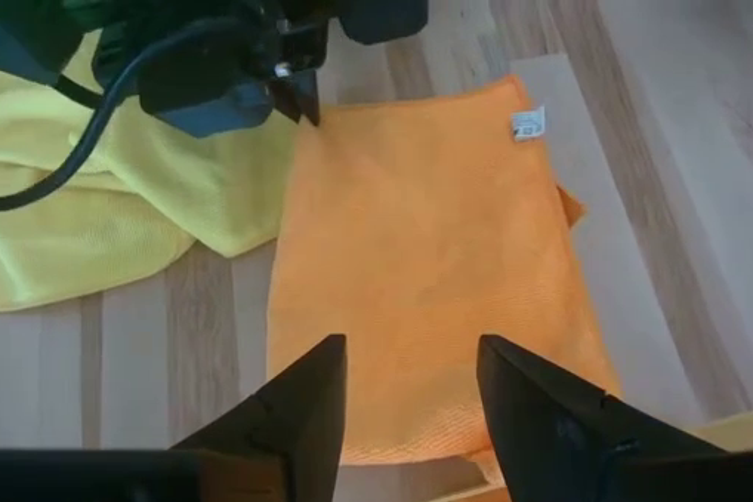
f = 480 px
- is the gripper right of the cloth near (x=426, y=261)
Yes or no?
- no
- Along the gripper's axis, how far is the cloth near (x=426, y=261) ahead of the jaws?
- 18.3 centimeters
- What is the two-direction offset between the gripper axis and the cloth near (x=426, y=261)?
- 2.5 centimeters right, 4.3 centimeters down
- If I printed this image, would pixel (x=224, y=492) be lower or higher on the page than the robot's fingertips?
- lower
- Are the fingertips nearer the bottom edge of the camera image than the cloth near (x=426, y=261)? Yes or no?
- yes
